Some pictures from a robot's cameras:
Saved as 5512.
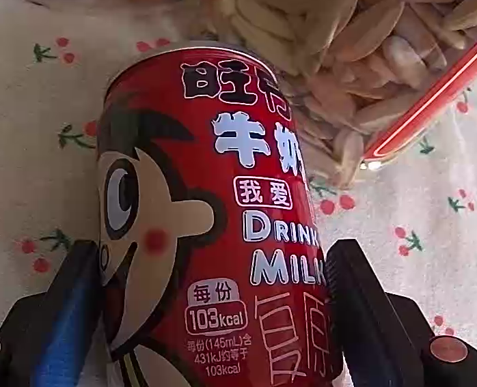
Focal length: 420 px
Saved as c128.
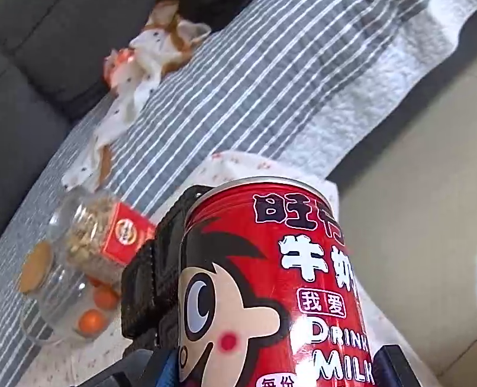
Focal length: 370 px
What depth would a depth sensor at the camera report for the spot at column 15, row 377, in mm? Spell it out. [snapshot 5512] Seventy-one millimetres.
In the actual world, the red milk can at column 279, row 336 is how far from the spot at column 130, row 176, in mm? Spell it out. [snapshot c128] Five hundred eighty millimetres.
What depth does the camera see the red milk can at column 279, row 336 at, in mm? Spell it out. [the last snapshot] Eighty-seven millimetres.
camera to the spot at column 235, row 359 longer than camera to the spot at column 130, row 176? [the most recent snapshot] No.
